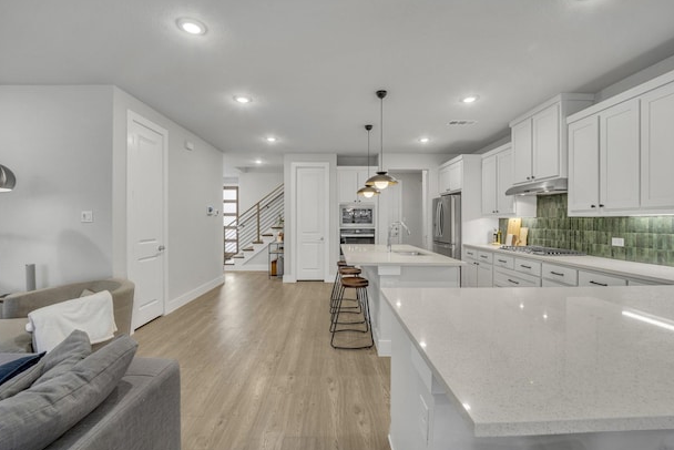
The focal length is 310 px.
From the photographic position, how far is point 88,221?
10.3 feet

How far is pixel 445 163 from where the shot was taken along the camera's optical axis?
5929mm

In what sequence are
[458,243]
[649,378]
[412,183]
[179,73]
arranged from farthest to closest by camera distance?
[412,183], [458,243], [179,73], [649,378]

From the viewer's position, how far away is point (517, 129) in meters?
4.06

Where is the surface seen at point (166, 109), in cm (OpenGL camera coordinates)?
(-213, 145, -382)

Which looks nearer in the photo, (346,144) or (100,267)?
(100,267)

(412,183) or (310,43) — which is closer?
(310,43)

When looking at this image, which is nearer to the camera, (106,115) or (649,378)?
(649,378)

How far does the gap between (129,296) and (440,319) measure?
105 inches

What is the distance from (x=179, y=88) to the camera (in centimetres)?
322

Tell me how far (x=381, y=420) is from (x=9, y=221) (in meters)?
3.98

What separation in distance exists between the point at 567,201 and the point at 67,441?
4.60m

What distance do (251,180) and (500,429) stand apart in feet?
30.2

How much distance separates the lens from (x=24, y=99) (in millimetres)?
3106

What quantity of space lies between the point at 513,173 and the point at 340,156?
3.55m

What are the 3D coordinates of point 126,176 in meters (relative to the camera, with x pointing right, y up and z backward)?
(-2.29, 0.53, -3.35)

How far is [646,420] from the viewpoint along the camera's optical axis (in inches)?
21.1

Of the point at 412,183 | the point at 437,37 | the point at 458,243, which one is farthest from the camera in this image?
the point at 412,183

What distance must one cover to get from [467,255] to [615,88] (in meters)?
2.77

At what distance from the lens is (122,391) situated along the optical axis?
114 centimetres

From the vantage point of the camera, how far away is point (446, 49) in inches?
97.6

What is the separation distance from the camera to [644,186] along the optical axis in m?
2.47

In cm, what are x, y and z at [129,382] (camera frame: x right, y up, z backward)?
(-81, -62, -121)
